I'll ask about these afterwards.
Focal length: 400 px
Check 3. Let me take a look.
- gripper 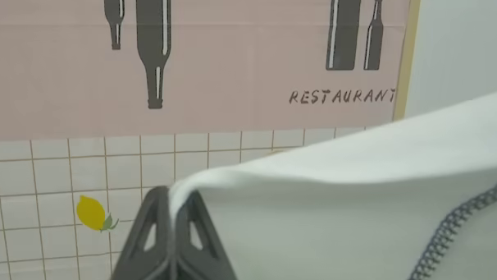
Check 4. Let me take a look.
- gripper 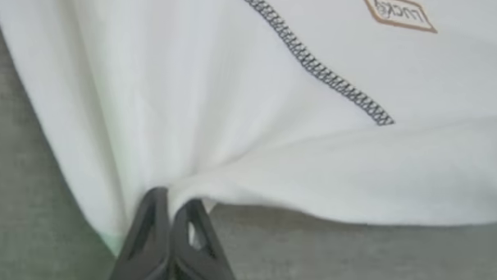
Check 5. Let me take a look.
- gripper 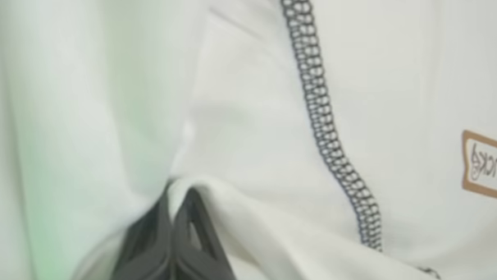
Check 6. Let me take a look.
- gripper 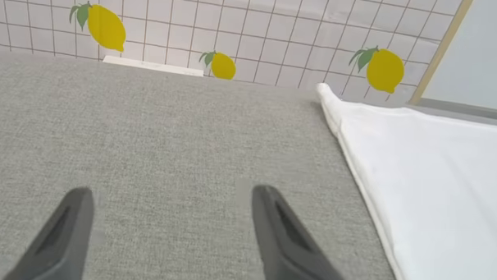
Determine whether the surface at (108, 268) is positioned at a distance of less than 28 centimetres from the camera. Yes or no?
yes
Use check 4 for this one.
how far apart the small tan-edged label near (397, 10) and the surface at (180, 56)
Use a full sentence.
Between the small tan-edged label near (397, 10) and the surface at (180, 56), the distance is 13.9 centimetres.
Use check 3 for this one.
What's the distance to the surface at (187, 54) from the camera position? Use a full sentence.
Relative to the camera, the surface at (187, 54) sits at a depth of 54.7 centimetres.
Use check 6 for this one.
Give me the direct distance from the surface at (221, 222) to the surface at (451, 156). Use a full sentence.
As the crow flies, the surface at (221, 222) to the surface at (451, 156) is 19.8 centimetres.
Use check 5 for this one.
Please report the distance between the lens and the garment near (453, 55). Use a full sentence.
Measured from the camera, the garment near (453, 55) is 18.0 centimetres away.
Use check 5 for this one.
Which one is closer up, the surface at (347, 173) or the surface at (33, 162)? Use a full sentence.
Out of the surface at (347, 173) and the surface at (33, 162), closest to the camera is the surface at (33, 162).
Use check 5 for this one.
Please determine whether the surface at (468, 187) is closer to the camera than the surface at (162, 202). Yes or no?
no
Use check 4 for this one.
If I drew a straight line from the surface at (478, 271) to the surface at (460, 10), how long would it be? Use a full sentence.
The surface at (478, 271) and the surface at (460, 10) are 14.7 centimetres apart.
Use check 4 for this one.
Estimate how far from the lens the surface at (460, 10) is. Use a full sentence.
The surface at (460, 10) lies at roughly 25.8 centimetres from the camera.
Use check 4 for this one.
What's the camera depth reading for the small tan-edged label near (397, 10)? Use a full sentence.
The camera's distance to the small tan-edged label near (397, 10) comes out to 22.3 centimetres.
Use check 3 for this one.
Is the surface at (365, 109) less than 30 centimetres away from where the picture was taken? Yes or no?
no
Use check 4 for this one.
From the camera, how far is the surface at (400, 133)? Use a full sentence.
The camera sees the surface at (400, 133) at a depth of 17.0 centimetres.
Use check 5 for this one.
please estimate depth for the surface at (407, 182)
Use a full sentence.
The photo places the surface at (407, 182) at a depth of 15.7 centimetres.
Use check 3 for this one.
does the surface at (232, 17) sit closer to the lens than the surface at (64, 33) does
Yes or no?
no
